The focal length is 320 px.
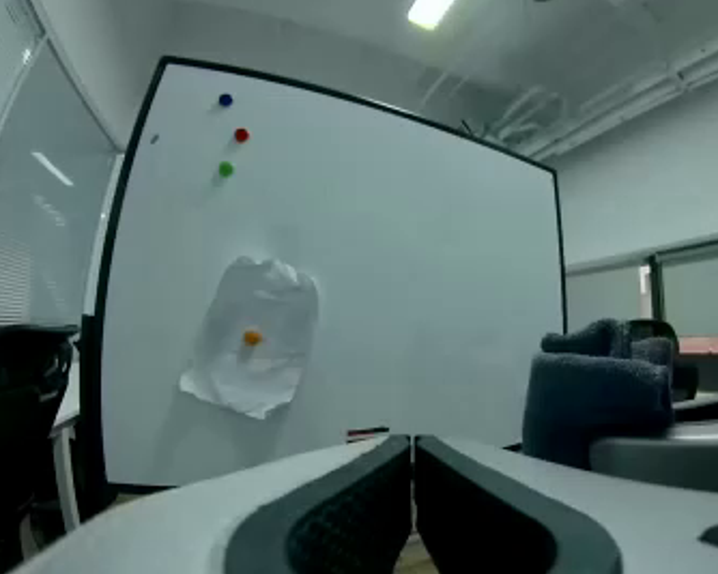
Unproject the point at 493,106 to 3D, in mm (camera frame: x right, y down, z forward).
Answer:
(1452, -2046, 3131)

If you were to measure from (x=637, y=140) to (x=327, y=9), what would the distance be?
2755 mm

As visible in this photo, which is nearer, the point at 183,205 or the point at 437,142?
the point at 183,205

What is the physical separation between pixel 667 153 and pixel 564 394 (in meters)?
2.81

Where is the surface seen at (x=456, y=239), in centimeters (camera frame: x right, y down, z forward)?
(24.7, -12.1, 79.0)

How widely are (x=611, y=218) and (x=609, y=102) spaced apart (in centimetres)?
91.7

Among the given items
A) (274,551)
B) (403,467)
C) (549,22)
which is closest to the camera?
(274,551)

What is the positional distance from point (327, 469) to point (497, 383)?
81.8cm

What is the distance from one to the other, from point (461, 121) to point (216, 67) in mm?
2860

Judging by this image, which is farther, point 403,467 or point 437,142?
point 437,142

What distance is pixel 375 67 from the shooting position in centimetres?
271.6

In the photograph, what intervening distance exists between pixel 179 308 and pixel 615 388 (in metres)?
0.64

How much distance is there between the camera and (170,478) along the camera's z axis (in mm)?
530

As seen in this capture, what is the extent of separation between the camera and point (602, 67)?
195.2 cm

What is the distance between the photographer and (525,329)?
83.9 cm

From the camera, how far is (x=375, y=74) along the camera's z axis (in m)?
2.72

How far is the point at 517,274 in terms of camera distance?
2.787 ft

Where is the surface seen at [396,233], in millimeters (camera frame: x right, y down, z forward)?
(85, -125, 736)

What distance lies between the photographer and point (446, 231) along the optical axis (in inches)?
30.77

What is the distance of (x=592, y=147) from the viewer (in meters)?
2.24

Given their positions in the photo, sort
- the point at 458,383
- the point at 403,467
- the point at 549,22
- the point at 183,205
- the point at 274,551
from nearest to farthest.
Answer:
1. the point at 274,551
2. the point at 403,467
3. the point at 183,205
4. the point at 458,383
5. the point at 549,22

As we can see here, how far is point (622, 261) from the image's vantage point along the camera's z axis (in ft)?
6.81

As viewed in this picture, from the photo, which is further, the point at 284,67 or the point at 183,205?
the point at 284,67
